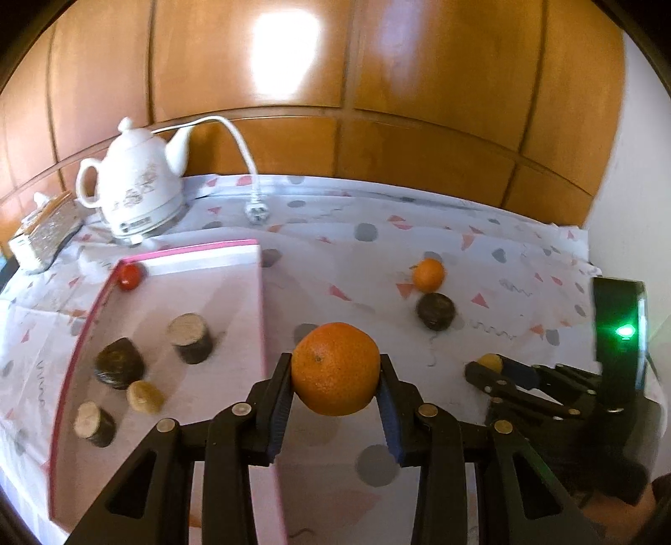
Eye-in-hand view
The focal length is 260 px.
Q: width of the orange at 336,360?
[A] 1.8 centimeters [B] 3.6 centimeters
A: B
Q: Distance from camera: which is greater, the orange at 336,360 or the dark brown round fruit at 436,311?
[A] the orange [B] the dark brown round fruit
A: B
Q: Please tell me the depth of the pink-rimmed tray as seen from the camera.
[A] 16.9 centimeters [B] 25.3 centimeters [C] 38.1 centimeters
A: B
